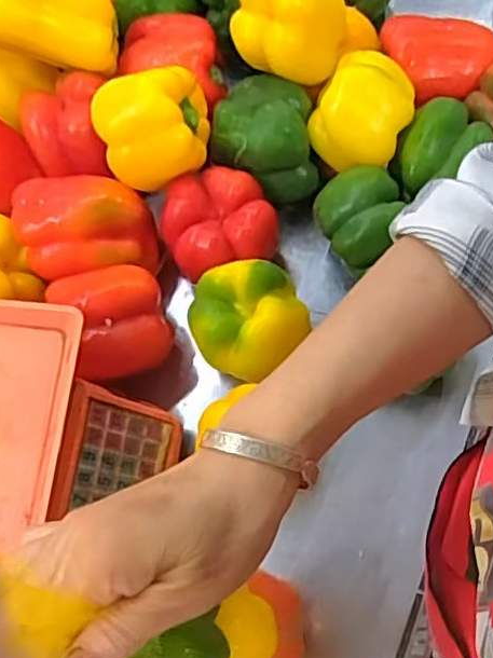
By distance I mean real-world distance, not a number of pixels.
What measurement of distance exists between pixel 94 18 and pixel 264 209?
0.644 feet

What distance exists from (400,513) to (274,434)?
30.1 centimetres

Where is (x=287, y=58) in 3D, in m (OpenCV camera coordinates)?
(0.041, -0.213, 0.595)

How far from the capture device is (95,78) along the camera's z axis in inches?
25.30

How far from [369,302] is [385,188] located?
270 millimetres

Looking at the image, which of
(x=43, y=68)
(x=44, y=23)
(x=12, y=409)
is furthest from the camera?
(x=43, y=68)

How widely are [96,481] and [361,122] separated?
1.164ft

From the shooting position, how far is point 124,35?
2.179 feet

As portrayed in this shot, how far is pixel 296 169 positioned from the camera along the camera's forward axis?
615 mm

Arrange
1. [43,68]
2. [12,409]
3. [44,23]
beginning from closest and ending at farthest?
[12,409] < [44,23] < [43,68]

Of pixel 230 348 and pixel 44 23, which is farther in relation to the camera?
pixel 44 23

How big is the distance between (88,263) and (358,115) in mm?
250

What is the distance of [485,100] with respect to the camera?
591 millimetres

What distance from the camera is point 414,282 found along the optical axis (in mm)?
321

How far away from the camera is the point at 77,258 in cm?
58.7

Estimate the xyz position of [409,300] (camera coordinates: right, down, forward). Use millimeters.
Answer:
(80, -12, 319)

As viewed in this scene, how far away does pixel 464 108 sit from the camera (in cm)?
57.7

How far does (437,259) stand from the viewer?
32.1 cm

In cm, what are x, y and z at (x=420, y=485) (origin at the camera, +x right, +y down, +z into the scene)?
(15.1, 13.6, 54.5)

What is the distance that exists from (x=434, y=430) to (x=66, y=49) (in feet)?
1.433

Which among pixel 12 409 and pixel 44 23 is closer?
pixel 12 409

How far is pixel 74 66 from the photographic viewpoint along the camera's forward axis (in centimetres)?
63.6
